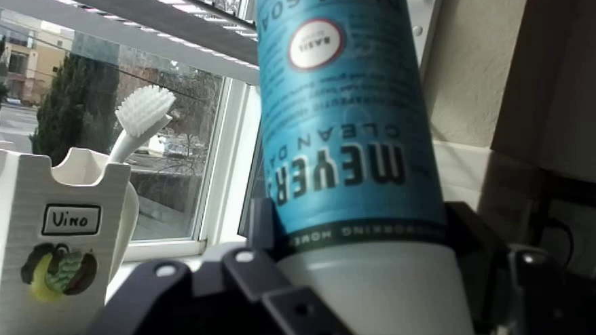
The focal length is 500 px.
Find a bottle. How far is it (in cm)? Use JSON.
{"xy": [349, 156], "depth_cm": 14.1}
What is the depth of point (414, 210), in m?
0.138
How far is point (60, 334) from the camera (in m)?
0.484
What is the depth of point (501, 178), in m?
0.695
